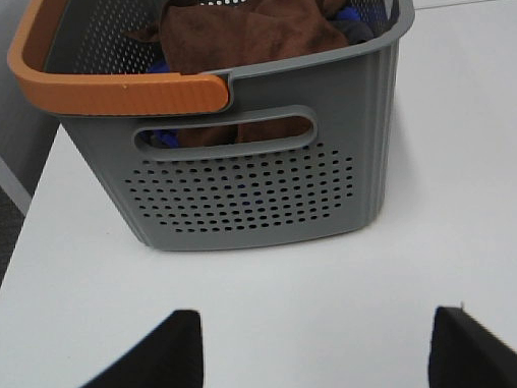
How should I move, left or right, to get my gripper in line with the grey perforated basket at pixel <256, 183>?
I'm going with left.
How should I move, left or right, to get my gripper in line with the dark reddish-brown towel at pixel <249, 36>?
I'm going with left.
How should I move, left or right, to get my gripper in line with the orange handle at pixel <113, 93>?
I'm going with left.
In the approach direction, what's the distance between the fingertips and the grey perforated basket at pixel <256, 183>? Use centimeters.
Approximately 25.9 cm.
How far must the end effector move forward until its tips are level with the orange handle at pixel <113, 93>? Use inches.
Roughly 7.9 in ahead of the tips.
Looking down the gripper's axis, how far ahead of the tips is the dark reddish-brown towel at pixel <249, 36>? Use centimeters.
33.4 cm along the approach axis.
